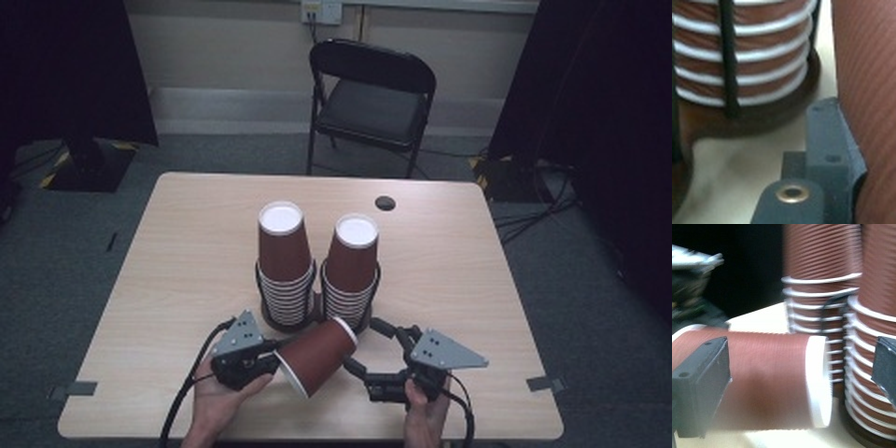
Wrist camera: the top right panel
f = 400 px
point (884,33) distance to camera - 0.090m
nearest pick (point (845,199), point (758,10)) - Point (845,199)
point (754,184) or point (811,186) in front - Point (811,186)
